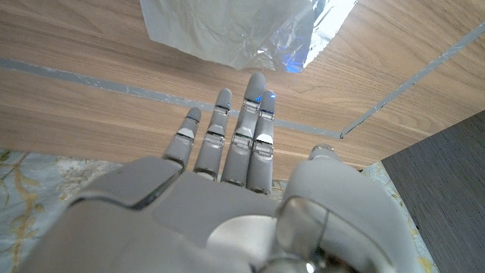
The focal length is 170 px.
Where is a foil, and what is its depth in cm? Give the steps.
Location: (267, 34)
Edges: (149, 36), (334, 36)
Apparent size = 334 - 149 = 185 px
True size: about 22.5 cm
Distance = focal length * true size / apparent size = 170 * 22.5 / 185 = 20.7 cm
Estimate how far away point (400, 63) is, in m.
0.245
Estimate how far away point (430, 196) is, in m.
1.186
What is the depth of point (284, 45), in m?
0.214
